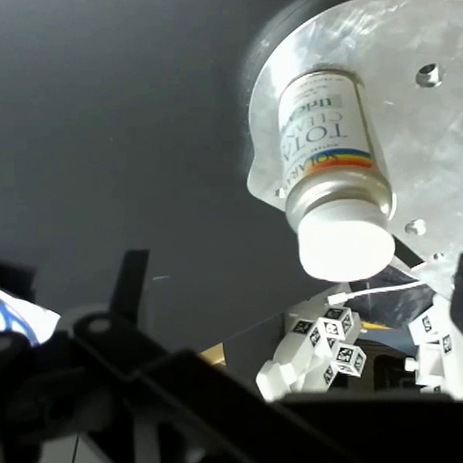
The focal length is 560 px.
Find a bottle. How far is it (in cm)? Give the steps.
Pixel: (336, 184)
Edge pixels: (284, 192), (375, 164)
Span in pixels = sqrt((375 - 284)**2 + (192 - 164)**2) = 95 px
Actual span ~ 4.2 cm
Distance = focal length * actual span / span in pixels = 560 * 4.2 / 95 = 24.8 cm
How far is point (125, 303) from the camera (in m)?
0.13
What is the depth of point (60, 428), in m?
0.11
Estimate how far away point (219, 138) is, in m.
0.36
